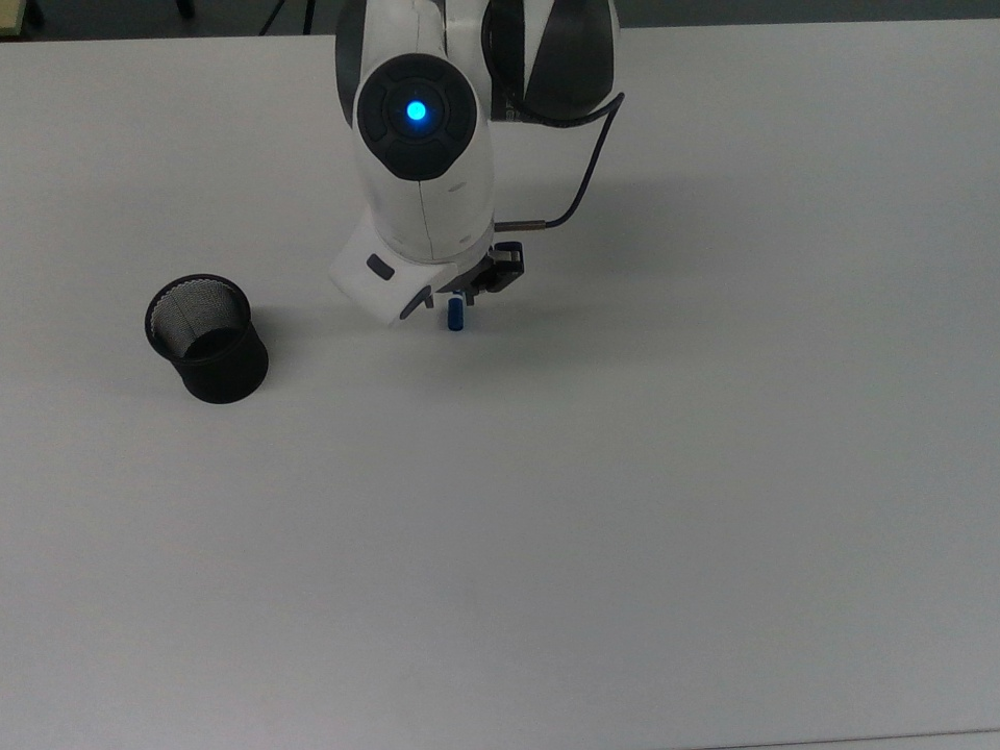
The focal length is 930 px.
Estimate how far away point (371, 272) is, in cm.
66.0
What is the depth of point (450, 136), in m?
0.527
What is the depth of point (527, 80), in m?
0.587
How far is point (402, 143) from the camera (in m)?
0.526
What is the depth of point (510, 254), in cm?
78.3
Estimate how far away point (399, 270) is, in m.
0.655
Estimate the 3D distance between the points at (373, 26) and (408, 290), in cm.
17.7
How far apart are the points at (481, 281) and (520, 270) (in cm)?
5.6
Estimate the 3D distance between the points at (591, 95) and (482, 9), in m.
0.087
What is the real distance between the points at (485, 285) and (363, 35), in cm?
29.6
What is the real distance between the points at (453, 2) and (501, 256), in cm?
24.5
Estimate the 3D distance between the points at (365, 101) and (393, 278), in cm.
15.6
